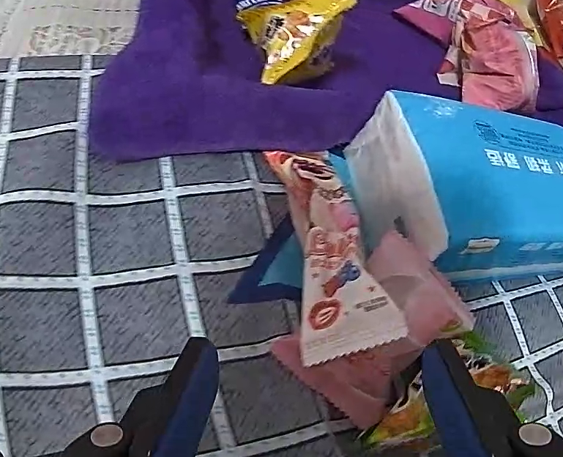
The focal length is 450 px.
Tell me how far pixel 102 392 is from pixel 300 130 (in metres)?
0.15

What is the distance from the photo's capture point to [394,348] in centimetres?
16.2

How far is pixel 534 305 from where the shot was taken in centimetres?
23.4

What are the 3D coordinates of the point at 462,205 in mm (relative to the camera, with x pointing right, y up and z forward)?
(75, 10, 176)

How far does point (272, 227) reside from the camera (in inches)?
8.33

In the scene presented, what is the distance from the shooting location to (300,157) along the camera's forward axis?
22.0 centimetres

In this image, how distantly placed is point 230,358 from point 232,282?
0.110 ft

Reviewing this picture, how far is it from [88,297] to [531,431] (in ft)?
0.53

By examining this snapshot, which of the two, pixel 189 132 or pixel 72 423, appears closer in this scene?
pixel 72 423

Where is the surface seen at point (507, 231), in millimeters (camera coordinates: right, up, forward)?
(98, -1, 178)

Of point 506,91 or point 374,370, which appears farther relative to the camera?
point 506,91

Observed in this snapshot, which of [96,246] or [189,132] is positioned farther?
[189,132]

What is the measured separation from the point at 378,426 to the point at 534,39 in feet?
1.62

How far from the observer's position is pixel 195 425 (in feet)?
0.31

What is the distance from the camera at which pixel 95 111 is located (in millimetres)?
198

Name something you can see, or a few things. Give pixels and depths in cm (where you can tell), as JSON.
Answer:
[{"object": "green snack bag", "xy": [424, 406]}, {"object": "white-and-pink snack packet", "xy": [332, 281], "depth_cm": 17.3}, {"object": "purple towel", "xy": [197, 76], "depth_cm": 19.9}, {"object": "yellow snack", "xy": [299, 36], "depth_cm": 21.4}, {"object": "pink wrapper", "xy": [405, 310]}, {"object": "blue tissue pack", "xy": [504, 179], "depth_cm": 19.1}]

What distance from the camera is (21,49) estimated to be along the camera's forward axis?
0.750ft

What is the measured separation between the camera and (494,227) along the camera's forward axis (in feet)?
0.58
